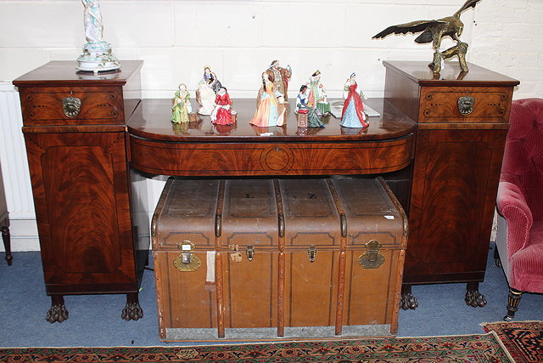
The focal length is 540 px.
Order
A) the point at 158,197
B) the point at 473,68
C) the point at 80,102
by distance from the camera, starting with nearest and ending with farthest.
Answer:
1. the point at 80,102
2. the point at 473,68
3. the point at 158,197

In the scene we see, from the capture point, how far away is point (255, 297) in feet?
8.32

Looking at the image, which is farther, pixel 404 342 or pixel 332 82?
pixel 332 82

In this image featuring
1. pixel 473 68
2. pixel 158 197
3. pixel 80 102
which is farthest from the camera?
pixel 158 197

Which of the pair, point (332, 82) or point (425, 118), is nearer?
point (425, 118)

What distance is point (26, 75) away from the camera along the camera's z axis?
2469 millimetres

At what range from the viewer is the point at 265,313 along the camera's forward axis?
2.56m

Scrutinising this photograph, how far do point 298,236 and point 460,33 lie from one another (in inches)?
49.7

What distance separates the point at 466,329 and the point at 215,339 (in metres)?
1.26

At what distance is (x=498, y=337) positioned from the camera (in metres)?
2.67

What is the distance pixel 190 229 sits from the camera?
2.43m

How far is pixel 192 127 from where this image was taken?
2.47 meters

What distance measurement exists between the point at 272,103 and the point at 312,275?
2.66ft

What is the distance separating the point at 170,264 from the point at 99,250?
0.43 m

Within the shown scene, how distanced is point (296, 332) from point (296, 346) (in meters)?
0.06

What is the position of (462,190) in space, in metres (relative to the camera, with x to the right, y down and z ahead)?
(0.95, 0.05, 2.71)

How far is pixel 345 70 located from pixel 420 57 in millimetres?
443

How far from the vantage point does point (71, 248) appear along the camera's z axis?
265 centimetres

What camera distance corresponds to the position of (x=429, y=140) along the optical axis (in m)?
2.58

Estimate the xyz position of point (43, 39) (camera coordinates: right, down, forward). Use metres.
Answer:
(-1.24, -0.77, 2.97)

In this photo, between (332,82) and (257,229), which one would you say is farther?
(332,82)

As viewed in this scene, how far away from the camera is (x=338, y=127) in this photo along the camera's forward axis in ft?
8.16

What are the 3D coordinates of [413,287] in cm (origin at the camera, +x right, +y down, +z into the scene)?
(81, 60, 311)
